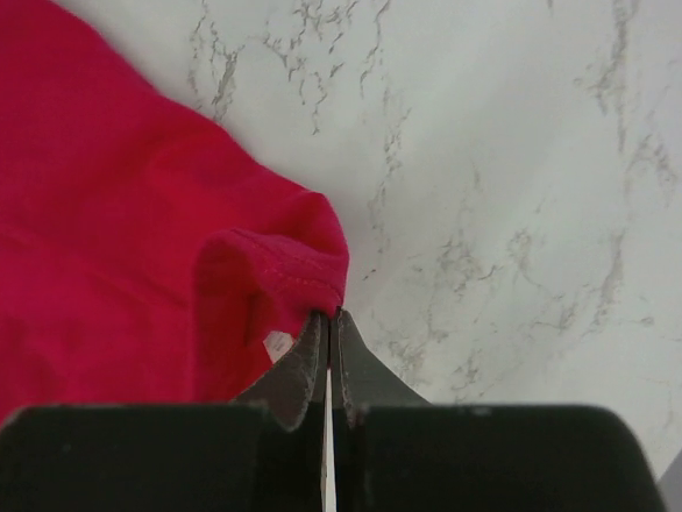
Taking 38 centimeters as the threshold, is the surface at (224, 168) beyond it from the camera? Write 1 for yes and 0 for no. 0
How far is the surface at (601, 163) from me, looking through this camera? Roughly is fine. approx. 30 centimeters
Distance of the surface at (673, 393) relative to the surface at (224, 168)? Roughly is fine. approx. 37 centimeters
